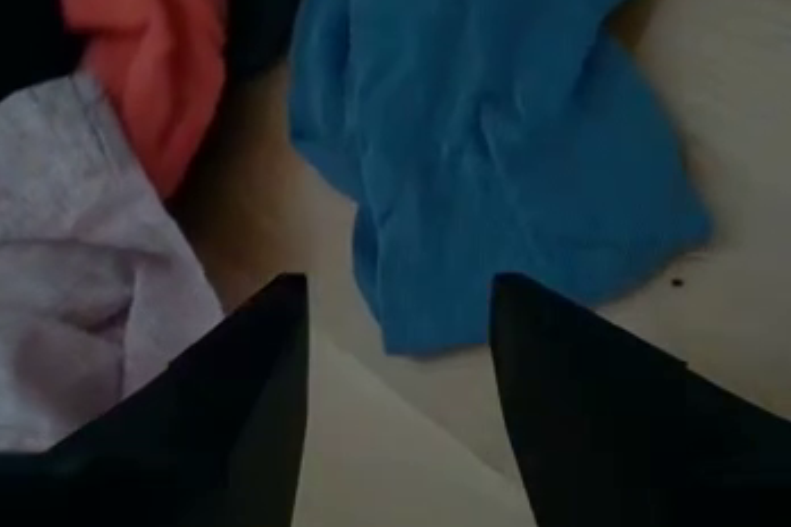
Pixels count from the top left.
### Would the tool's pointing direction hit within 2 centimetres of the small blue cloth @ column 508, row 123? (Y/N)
N

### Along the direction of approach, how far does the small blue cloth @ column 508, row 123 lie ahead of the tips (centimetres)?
6.9 centimetres

